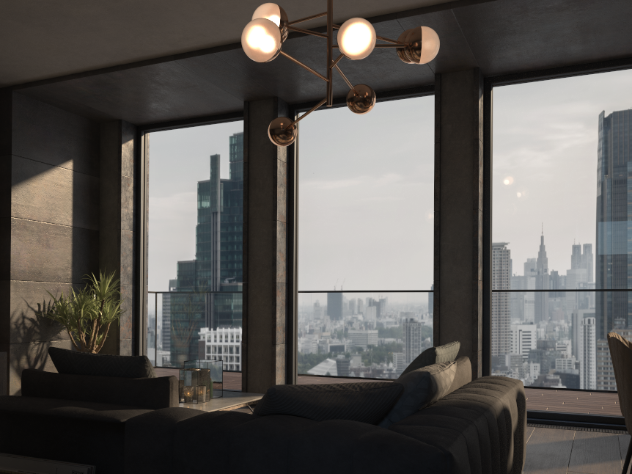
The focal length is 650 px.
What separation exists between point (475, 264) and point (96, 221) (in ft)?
13.7

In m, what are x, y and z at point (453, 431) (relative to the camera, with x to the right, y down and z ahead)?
(0.42, 0.60, 1.94)

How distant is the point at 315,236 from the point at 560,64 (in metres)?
2.63

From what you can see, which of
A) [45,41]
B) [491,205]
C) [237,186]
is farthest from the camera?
[237,186]

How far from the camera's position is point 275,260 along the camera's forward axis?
20.6 ft

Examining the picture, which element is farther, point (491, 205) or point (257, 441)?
point (491, 205)

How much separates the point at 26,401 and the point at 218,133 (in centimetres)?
490

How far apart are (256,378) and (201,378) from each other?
6.94 feet

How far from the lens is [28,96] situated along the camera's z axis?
645 centimetres

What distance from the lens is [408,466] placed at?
5.66 feet

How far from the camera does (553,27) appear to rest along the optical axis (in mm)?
4931

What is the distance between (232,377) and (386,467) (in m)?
5.12

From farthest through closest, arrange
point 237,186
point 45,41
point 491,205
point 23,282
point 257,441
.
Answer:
point 237,186 > point 23,282 > point 491,205 > point 45,41 > point 257,441

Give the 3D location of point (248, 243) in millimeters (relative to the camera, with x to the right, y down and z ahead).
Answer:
(-675, 64, 6452)

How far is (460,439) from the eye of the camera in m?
1.91

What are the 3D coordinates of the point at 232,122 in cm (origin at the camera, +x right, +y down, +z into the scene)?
(-88, -120, 698)

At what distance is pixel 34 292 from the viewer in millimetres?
6337

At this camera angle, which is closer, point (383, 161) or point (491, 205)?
point (491, 205)

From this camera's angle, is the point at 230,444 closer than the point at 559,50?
Yes

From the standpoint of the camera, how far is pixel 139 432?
6.90 ft

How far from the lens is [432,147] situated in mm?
6089

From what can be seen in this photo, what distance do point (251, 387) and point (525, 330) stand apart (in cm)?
263

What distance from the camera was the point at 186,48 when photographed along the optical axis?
5.41 metres
